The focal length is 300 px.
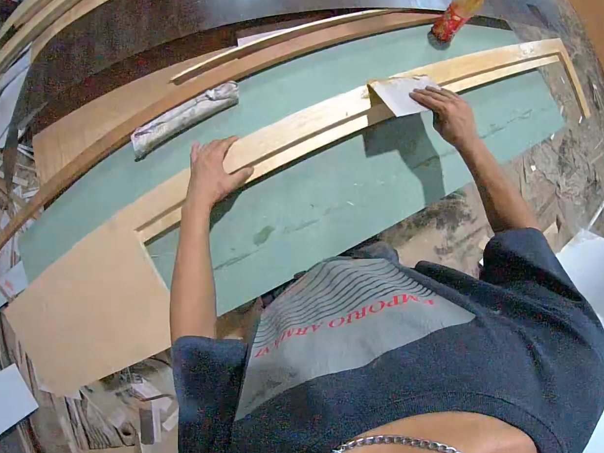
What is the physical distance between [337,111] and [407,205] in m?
0.248

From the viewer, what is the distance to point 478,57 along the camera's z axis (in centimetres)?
56.3

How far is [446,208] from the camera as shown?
1.419 m

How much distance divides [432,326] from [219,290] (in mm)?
466

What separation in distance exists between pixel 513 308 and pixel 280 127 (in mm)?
471

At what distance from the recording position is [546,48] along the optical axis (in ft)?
1.894

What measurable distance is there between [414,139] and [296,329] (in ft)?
1.593

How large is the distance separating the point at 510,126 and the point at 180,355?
87.1 centimetres

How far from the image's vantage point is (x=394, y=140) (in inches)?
23.93

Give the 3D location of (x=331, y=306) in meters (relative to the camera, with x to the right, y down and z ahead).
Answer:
(0.034, 0.096, 0.351)

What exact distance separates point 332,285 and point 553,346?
28.3 cm

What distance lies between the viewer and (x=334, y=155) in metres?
0.604

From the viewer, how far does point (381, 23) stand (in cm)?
60.9

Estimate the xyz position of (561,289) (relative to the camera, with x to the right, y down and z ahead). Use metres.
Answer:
(0.265, 0.065, 0.219)

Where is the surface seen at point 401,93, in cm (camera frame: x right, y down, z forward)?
(18.7, -26.0, 52.0)

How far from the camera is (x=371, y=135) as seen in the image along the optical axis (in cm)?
60.5

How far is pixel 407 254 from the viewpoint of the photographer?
4.740ft

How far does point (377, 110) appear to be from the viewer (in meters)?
0.571
